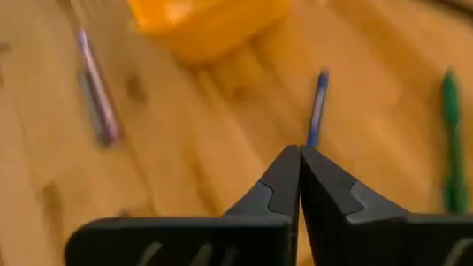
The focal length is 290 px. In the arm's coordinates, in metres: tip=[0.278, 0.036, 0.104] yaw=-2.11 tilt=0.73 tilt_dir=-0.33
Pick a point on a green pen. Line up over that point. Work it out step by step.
Green pen: pixel (453, 139)
Where the gripper would land: (315, 184)
Error right in the picture ≈ 0.103 m
Error up in the picture ≈ 0.032 m
Picture right, in the arm's axes = (cos(yaw), sin(yaw)) = (cos(-2.11), sin(-2.11)) = (-0.513, -0.858)
Picture up, in the arm's axes = (-sin(yaw), cos(yaw)) = (0.858, -0.513)
Move = error right · picture right + error up · picture up = 0.103 · (-0.513, -0.858) + 0.032 · (0.858, -0.513) = (-0.025, -0.105) m
New position = tip + move = (0.278, 0.036) + (-0.025, -0.105) = (0.253, -0.069) m
Distance to move = √((-0.025)² + (-0.105)²) = 0.108 m
Lined up already (within 0.02 m)? 0.108 ≥ 0.02, so no
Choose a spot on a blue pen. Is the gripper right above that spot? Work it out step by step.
Blue pen: pixel (316, 107)
Where the gripper would land: (315, 184)
Error right in the picture ≈ 0.003 m
Error up in the picture ≈ 0.061 m
Picture right, in the arm's axes = (cos(yaw), sin(yaw)) = (cos(-2.11), sin(-2.11)) = (-0.513, -0.858)
Picture up, in the arm's axes = (-sin(yaw), cos(yaw)) = (0.858, -0.513)
Move = error right · picture right + error up · picture up = 0.003 · (-0.513, -0.858) + 0.061 · (0.858, -0.513) = (0.051, -0.034) m
New position = tip + move = (0.278, 0.036) + (0.051, -0.034) = (0.329, 0.002) m
Distance to move = √(0.051² + (-0.034)²) = 0.061 m
Lined up (within 0.02 m)? 0.061 ≥ 0.02, so no
